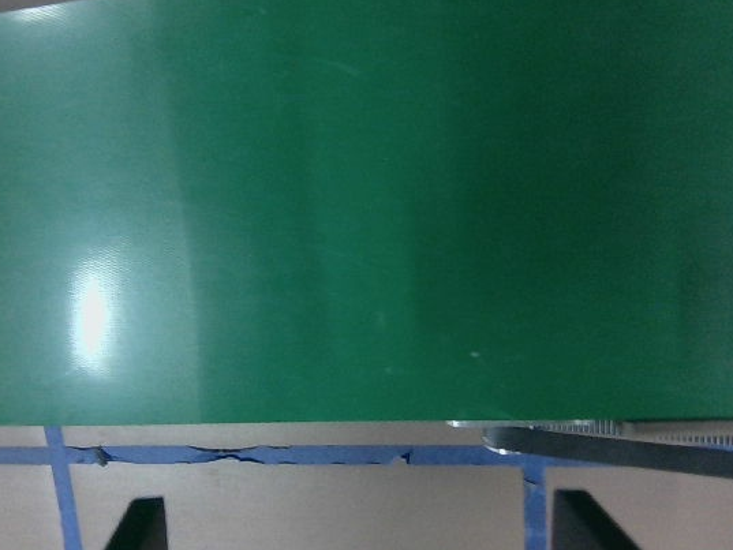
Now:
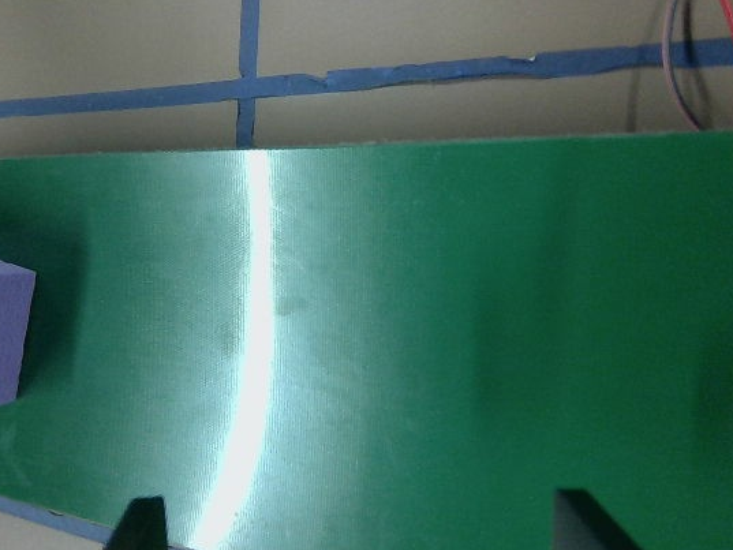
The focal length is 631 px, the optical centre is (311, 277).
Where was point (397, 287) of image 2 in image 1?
[136, 141]
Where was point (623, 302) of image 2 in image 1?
[324, 123]
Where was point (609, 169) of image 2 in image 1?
[296, 4]
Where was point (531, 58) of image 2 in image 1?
out of view
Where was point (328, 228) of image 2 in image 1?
[60, 94]
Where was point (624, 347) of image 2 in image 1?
[331, 162]
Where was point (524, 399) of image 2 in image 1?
[260, 222]
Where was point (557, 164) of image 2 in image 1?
[253, 4]
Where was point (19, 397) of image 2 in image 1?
out of view
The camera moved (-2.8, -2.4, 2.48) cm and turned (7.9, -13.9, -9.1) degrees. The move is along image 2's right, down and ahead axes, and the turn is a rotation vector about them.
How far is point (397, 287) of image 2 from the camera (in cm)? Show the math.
In image 1: (136, 141)
Lens distortion: small
Corrected for the turn = (136, 141) rotated by (-7.9, 13.9, 9.1) degrees = (310, 220)
Parallax in x = 310 - 397 = -87 px
Pixels from centre = 310 - 311 = -1 px
Depth = (focal length * move right - pixels from centre * move ahead) / parallax = (631 * (-2.8) - (-1) * 2.48) / (-87) = (-1766.8 - (-2.48)) / (-87) = -1764.32 / (-87) = 20.3 cm
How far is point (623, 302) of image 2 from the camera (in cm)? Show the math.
In image 1: (324, 123)
Lens distortion: small
Corrected for the turn = (324, 123) rotated by (-7.9, 13.9, 9.1) degrees = (497, 225)
Parallax in x = 497 - 623 = -126 px
Pixels from centre = 497 - 311 = 186 px
Depth = (focal length * move right - pixels from centre * move ahead) / parallax = (631 * (-2.8) - 186 * 2.48) / (-126) = (-1766.8 - 461.28) / (-126) = -2228.08 / (-126) = 17.7 cm
